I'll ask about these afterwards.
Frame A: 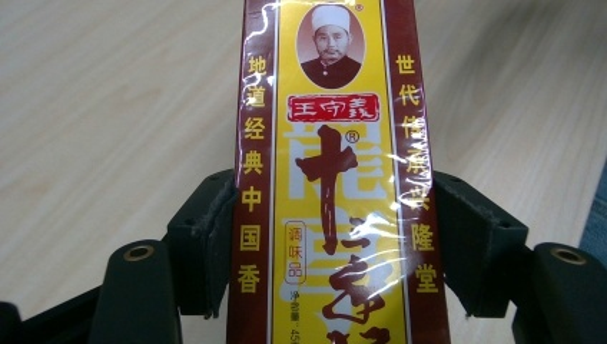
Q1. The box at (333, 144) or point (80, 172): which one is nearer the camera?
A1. The box at (333, 144).

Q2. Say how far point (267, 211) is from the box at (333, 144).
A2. 1.0 inches.

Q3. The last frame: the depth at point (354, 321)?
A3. 2.8 inches.

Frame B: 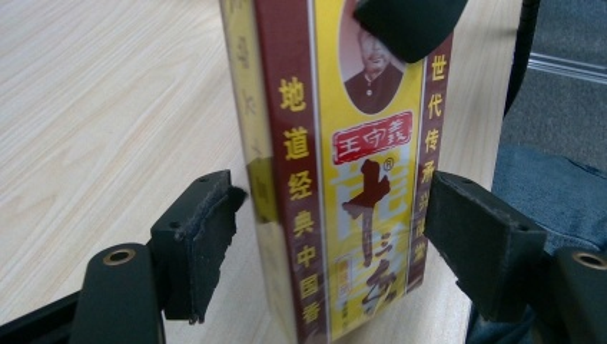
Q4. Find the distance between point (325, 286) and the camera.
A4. 3.7 inches.

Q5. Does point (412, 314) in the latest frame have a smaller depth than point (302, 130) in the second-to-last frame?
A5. No.

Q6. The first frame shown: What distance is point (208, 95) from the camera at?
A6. 7.8 inches.

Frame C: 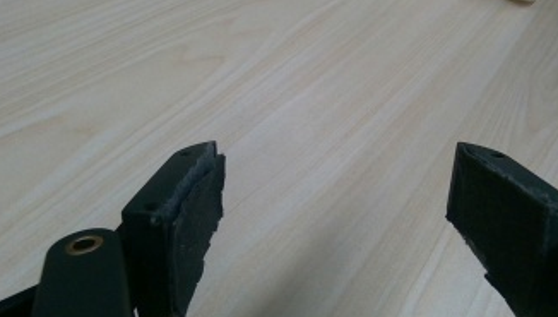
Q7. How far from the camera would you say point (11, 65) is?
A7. 7.7 inches.

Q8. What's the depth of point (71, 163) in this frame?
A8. 6.7 inches.

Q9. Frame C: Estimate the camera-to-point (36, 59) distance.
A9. 7.8 inches.

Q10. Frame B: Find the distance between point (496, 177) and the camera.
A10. 10.8 inches.

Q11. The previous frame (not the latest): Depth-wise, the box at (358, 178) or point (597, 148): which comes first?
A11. The box at (358, 178).

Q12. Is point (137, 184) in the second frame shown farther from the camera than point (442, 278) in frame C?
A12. Yes.

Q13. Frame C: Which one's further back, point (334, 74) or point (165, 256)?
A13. Point (334, 74).

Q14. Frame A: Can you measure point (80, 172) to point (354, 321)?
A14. 7.0 inches.

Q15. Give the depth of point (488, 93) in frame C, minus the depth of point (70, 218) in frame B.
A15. 2.0 inches.

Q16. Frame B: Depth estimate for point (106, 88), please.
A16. 9.5 inches.

